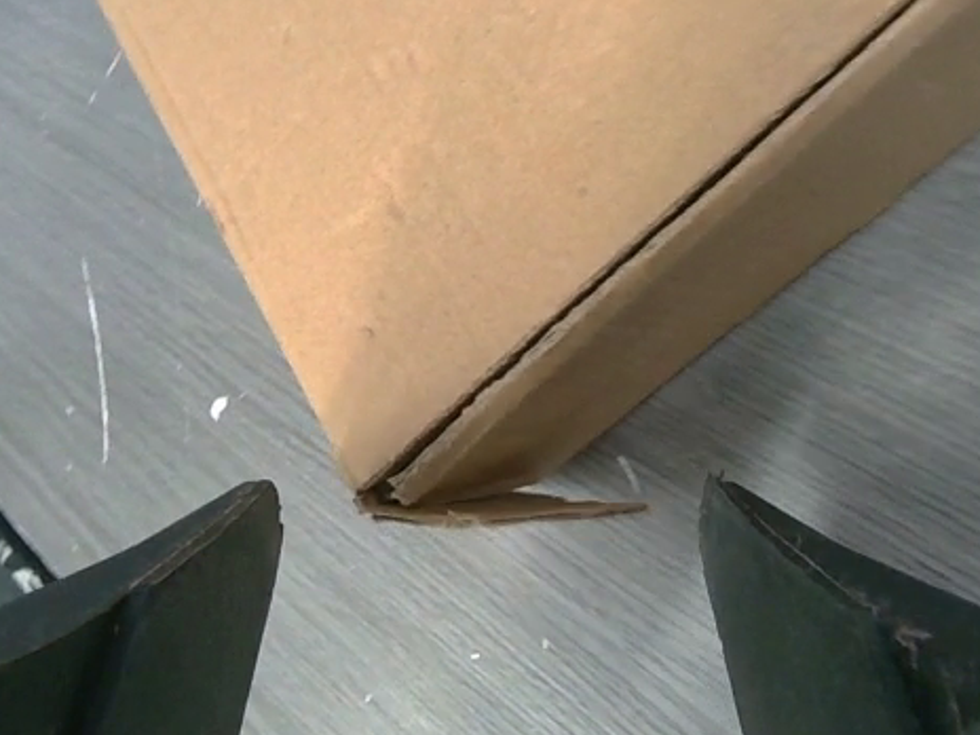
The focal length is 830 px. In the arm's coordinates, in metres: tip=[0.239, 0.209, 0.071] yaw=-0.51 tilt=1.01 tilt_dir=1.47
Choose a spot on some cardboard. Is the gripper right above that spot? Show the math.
Cardboard: at (516, 132)
Going straight down, the gripper lands at: (619, 471)
Offset right in the picture ≈ 0.014 m, after correcting for the viewing angle (in raw pixels, the point is left of the landing spot)
Offset up in the picture ≈ 0.062 m
Picture right, in the arm's axes = (cos(yaw), sin(yaw)) = (cos(-0.51), sin(-0.51)) = (0.873, -0.488)
Picture up, in the arm's axes = (-sin(yaw), cos(yaw)) = (0.488, 0.873)
Move = offset right × picture right + offset up × picture up = 0.014 × (0.873, -0.488) + 0.062 × (0.488, 0.873) = (0.042, 0.047) m
Goal = tip + move = (0.239, 0.209) + (0.042, 0.047) = (0.281, 0.256) m
Distance to move = √(0.042² + 0.047²) = 0.063 m
Lined up (within 0.02 m)? 0.063 ≥ 0.02, so no
